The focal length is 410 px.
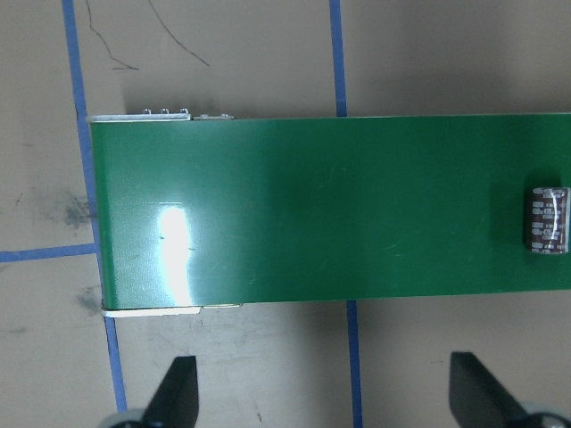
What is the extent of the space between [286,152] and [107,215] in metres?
0.153

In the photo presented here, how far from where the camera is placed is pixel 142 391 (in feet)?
1.377

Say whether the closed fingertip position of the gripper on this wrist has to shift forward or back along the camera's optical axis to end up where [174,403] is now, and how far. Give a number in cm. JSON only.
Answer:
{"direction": "back", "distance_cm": 4.3}

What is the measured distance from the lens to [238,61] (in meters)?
0.387

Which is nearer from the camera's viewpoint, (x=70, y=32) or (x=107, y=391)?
(x=70, y=32)

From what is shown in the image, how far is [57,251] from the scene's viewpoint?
399 mm

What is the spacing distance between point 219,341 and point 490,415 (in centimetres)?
33.6

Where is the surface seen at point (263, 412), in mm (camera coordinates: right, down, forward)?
(-27, 208, 430)

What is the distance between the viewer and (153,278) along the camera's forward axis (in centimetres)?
33.9

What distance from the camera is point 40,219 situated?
39.4 cm

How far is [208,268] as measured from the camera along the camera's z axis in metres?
0.341

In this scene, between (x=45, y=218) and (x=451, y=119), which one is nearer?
(x=451, y=119)

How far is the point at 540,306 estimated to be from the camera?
0.433 metres

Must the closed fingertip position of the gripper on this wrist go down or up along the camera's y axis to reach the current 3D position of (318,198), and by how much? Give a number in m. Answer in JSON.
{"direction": "up", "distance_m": 0.071}

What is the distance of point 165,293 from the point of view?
13.39 inches

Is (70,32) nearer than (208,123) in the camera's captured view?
No

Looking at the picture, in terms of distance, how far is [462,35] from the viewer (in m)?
0.396

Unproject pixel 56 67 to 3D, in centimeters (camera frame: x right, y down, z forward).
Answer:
(-21.4, -13.5, 37.9)

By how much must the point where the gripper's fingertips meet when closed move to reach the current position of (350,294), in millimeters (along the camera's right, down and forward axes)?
(40, 11, 190)

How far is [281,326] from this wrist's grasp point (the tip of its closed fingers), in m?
0.266

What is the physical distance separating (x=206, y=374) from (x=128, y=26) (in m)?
0.346

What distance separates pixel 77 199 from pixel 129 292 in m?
0.120

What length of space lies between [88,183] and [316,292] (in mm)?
238

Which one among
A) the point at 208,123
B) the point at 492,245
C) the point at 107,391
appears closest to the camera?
the point at 208,123

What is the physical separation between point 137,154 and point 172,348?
0.668 feet

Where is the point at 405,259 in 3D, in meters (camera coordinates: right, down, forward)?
(0.098, 0.040, 0.350)

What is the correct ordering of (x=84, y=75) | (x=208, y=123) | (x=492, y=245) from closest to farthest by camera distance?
1. (x=208, y=123)
2. (x=492, y=245)
3. (x=84, y=75)
